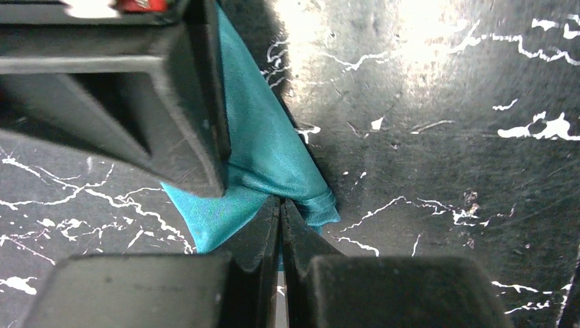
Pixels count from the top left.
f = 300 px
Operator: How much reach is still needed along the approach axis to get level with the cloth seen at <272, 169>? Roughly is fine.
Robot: Approximately 1 cm
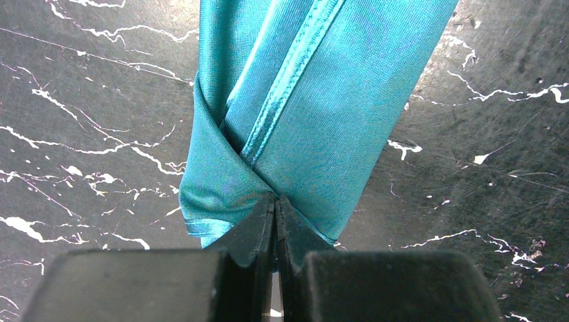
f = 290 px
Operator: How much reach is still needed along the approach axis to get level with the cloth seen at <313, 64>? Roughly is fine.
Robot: Approximately 2 cm
